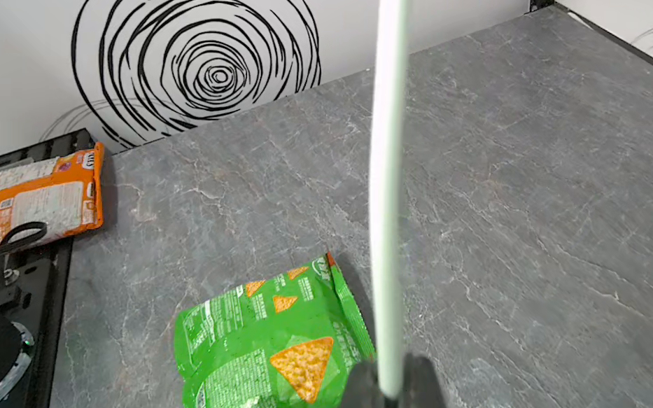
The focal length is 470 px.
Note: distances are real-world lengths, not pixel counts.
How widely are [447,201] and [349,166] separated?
120mm

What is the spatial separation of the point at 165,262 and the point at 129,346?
0.254 feet

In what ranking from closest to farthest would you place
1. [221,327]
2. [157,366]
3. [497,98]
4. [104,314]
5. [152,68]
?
[221,327] → [157,366] → [104,314] → [497,98] → [152,68]

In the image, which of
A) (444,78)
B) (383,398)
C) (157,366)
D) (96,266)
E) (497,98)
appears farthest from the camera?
(444,78)

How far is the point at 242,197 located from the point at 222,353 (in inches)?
7.66

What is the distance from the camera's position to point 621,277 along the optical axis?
378 millimetres

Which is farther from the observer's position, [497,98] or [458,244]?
[497,98]

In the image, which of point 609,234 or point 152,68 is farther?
point 152,68

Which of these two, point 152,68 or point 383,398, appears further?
point 152,68

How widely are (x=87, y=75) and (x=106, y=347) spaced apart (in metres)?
0.342

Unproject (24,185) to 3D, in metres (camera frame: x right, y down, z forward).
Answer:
(-0.320, -0.026, 0.561)

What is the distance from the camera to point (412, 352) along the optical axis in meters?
0.386

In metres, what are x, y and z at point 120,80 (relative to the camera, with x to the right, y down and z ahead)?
(-0.266, -0.157, 0.643)

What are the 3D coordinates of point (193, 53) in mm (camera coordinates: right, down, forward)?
(-177, -195, 643)

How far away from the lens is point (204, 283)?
468mm

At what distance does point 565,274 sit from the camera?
1.283 ft

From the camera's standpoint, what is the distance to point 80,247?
0.531 m

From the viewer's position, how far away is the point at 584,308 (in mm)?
371

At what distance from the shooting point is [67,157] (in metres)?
0.596

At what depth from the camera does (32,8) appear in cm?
56.3

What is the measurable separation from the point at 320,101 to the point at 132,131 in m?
0.272

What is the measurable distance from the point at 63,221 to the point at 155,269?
118mm

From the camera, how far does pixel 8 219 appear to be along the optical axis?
1.734 feet
